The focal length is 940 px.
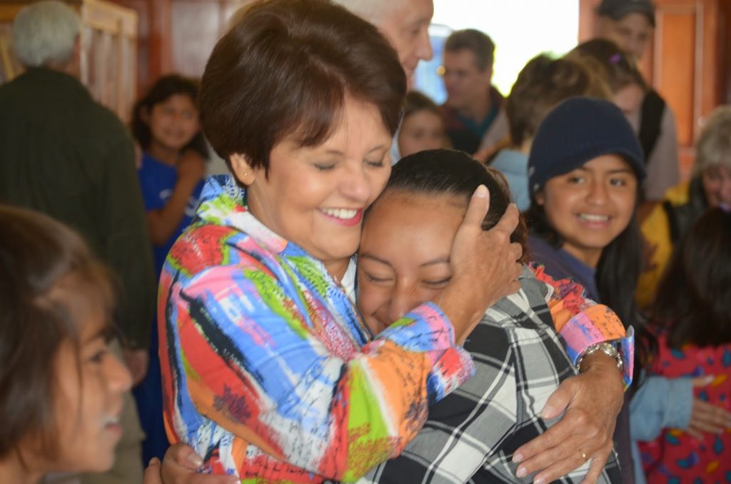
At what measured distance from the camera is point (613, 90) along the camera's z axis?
375cm

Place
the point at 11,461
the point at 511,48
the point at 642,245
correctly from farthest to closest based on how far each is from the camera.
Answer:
the point at 511,48, the point at 642,245, the point at 11,461

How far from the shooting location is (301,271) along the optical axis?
1.46 metres

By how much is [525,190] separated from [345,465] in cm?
182

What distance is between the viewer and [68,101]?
3541mm

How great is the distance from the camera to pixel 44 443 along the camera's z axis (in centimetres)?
125

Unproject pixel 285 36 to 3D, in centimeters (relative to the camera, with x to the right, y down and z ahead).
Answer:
(-12, -32, 145)

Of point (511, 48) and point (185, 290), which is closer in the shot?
point (185, 290)

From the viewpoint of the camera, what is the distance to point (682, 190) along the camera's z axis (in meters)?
4.56

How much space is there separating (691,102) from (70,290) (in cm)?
908

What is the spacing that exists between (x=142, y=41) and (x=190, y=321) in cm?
761

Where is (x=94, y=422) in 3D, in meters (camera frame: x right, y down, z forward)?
(-0.37, 0.25, 1.30)

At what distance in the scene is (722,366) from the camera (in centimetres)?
286

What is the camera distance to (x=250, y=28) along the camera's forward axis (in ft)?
4.82

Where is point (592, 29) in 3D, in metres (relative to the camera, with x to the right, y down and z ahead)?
(2.29, -2.13, 9.45)

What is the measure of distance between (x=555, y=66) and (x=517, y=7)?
22.7ft

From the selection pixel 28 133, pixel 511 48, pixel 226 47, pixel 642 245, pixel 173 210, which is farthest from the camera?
pixel 511 48

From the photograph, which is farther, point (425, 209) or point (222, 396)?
point (425, 209)

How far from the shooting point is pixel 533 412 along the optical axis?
1465 millimetres

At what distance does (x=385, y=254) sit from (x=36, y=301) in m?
0.59

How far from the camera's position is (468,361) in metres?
1.35

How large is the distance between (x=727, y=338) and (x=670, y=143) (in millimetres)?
1808

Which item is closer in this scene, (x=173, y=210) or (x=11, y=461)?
(x=11, y=461)
